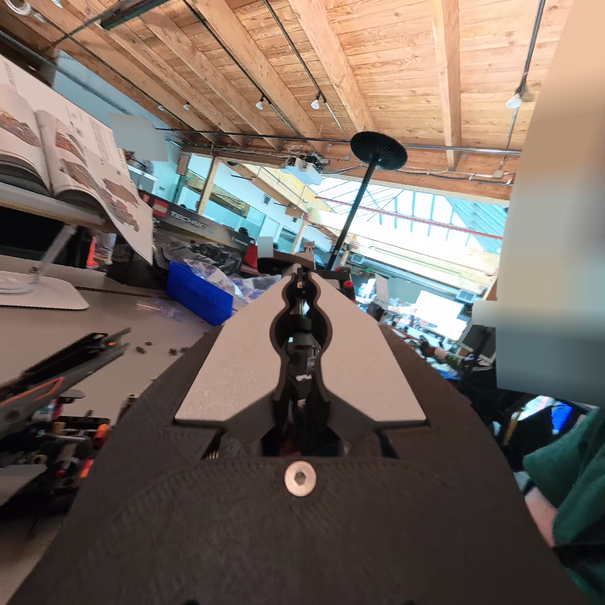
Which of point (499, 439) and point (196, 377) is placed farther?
point (499, 439)

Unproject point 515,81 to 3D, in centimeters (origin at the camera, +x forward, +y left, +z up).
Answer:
(252.0, -211.3, 219.4)

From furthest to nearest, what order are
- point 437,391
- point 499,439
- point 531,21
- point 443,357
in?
point 531,21
point 443,357
point 499,439
point 437,391

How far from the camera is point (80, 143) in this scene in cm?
52.3

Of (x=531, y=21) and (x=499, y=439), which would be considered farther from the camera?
(x=531, y=21)

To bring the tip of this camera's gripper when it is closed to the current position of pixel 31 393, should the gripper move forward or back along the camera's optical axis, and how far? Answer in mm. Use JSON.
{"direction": "forward", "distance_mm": 21}

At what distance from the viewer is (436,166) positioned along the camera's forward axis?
403.3 cm

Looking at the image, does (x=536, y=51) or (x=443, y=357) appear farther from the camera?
(x=536, y=51)

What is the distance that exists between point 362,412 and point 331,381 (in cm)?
1.2

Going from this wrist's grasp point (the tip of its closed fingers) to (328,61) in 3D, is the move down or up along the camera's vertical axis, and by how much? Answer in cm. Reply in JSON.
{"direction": "up", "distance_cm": 270.0}

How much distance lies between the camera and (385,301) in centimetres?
248.7

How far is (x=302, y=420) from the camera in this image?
0.134 m

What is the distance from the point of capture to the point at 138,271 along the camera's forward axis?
717mm

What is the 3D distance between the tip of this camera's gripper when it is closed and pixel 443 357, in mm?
1989

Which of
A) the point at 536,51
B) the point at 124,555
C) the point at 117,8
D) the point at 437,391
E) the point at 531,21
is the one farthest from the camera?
the point at 117,8

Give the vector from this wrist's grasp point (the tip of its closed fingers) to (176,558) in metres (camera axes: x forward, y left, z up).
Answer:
(-0.112, 0.020, -0.056)

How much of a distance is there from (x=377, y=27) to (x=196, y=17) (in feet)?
8.178

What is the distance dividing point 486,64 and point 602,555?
147.24 inches

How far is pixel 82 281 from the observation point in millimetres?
612

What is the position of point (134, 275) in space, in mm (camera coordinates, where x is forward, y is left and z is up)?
(714, 473, 77)

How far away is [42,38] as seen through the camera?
484.3 cm

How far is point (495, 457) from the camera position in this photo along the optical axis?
0.056m

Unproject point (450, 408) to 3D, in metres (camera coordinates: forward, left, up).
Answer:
(0.066, -0.038, -0.028)

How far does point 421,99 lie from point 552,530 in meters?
4.205

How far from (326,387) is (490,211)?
19.477 ft

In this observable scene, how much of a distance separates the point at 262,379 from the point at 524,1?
3419mm

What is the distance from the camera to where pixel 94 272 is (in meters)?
0.703
